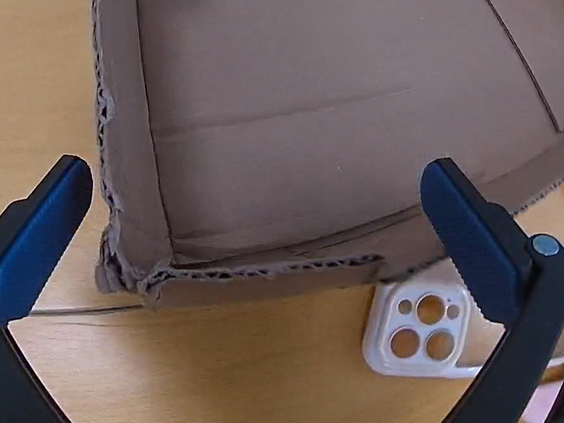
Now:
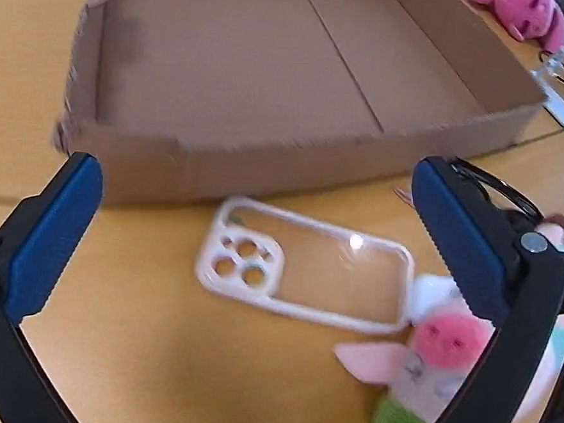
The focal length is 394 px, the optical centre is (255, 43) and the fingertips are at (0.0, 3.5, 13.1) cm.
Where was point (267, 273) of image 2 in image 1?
[454, 335]
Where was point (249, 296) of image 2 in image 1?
[434, 371]
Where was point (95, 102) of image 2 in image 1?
[144, 88]
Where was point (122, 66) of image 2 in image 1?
[175, 14]
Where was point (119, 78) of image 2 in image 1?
[174, 36]
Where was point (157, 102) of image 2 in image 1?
[241, 68]
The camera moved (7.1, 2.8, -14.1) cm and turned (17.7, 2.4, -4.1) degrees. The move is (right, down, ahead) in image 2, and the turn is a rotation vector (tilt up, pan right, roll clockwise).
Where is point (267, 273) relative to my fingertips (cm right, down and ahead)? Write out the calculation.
Same point in image 1: (454, 335)
Lens distortion: too large to triangulate
Depth by eye: about 22.4 cm
Right of the camera: about 0.8 cm
Down from the camera: about 14.9 cm
From the fingertips = (right, down, depth) - fingertips = (0.8, 14.9, 22.4) - (0.0, 3.5, 13.1) = (0.8, 11.4, 9.3) cm
If I closed now, would that point be between the fingertips? no
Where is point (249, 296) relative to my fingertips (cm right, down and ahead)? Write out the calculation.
Same point in image 1: (434, 371)
Lens distortion: too large to triangulate
Depth by eye: about 20.6 cm
Right of the camera: about -0.4 cm
Down from the camera: about 15.6 cm
From the fingertips = (right, down, depth) - fingertips = (-0.4, 15.6, 20.6) - (0.0, 3.5, 13.1) = (-0.4, 12.1, 7.5) cm
If I closed now, would that point be between the fingertips? no
